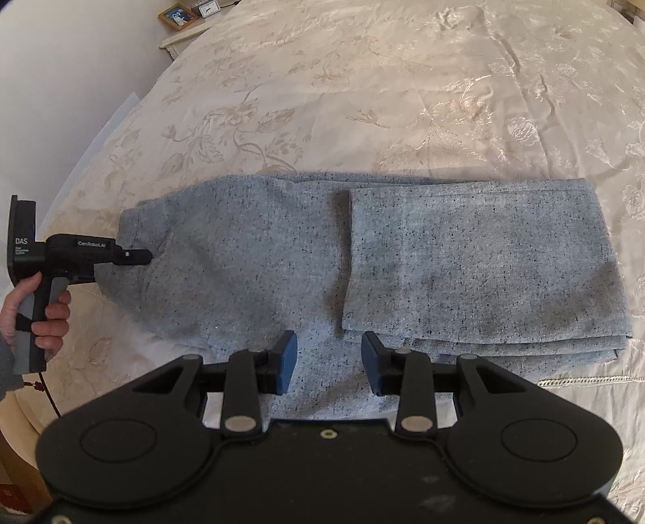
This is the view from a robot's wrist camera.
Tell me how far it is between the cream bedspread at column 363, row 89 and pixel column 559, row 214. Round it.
13 inches

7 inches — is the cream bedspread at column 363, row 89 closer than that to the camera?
No

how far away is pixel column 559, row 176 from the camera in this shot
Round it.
10 inches

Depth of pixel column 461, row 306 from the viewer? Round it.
9 inches

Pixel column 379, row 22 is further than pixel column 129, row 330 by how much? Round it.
9 inches

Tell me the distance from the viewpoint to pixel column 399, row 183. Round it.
12 inches

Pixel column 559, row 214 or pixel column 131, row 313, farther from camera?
Pixel column 131, row 313

